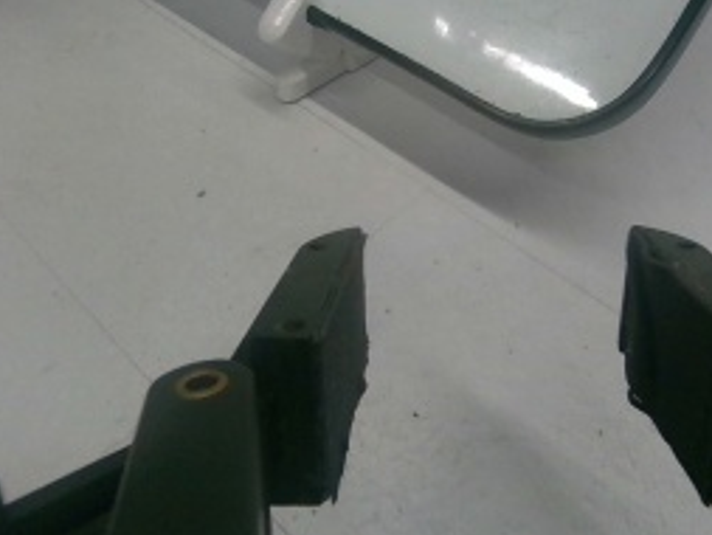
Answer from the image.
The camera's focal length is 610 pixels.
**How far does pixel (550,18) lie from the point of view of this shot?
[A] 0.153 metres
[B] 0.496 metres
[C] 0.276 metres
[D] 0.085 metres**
[A] 0.153 metres

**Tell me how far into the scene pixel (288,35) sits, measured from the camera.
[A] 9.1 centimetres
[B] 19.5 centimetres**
[B] 19.5 centimetres

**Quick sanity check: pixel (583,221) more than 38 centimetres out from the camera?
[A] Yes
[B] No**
[B] No

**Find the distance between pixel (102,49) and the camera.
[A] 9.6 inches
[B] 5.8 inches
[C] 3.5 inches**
[A] 9.6 inches

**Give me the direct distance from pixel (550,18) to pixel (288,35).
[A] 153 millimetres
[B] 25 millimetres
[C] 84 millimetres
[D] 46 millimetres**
[C] 84 millimetres

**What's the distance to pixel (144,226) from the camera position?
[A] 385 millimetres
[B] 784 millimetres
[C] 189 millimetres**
[C] 189 millimetres

